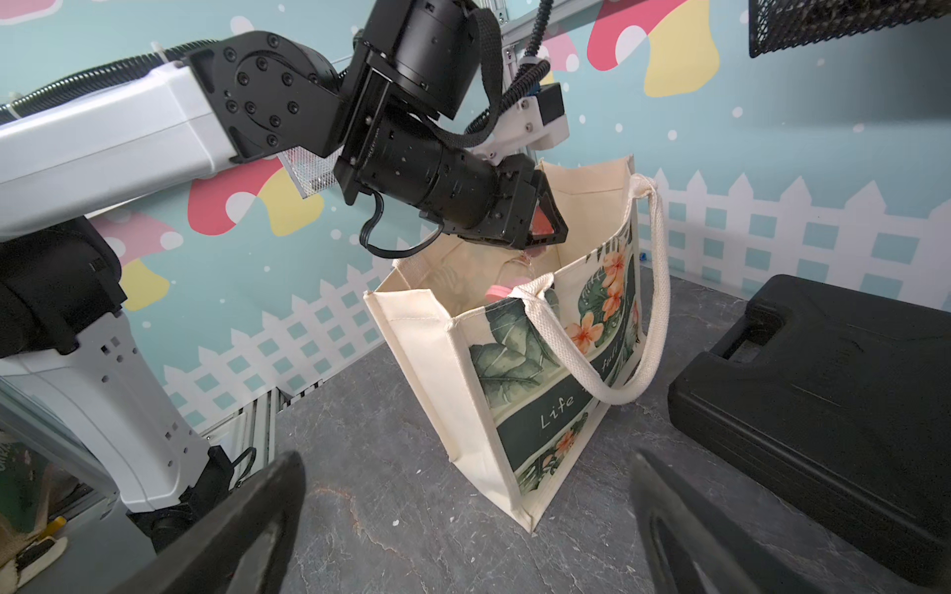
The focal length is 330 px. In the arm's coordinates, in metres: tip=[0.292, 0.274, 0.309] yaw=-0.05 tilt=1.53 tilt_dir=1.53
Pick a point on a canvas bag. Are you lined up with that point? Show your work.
Canvas bag: at (463, 392)
Where the gripper would land if lowered straight down: below the image
Gap right in the image ≈ -0.036 m
Gap up in the image ≈ 0.132 m
Image right, in the arm's axes = (cos(yaw), sin(yaw)) = (cos(-0.05), sin(-0.05)) = (0.999, -0.050)
Image up, in the arm's axes = (-sin(yaw), cos(yaw)) = (0.050, 0.999)
Move = gap right · image right + gap up · image up = -0.036 · (0.999, -0.050) + 0.132 · (0.050, 0.999) = (-0.029, 0.134) m
Goal = tip + move = (0.292, 0.274) + (-0.029, 0.134) = (0.263, 0.408) m
Distance to move = √((-0.029)² + 0.134²) = 0.137 m
Lined up (within 0.02 m)? 0.137 ≥ 0.02, so no
